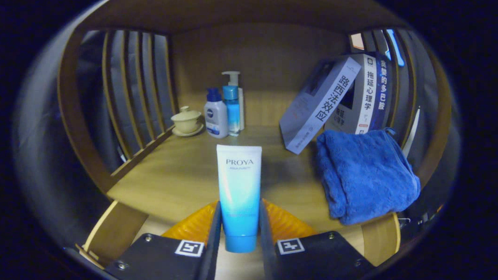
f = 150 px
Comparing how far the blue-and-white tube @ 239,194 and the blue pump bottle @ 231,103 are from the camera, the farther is the blue pump bottle.
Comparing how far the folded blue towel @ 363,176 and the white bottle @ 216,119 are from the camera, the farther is the white bottle.
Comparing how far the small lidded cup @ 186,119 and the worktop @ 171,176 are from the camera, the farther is the small lidded cup.
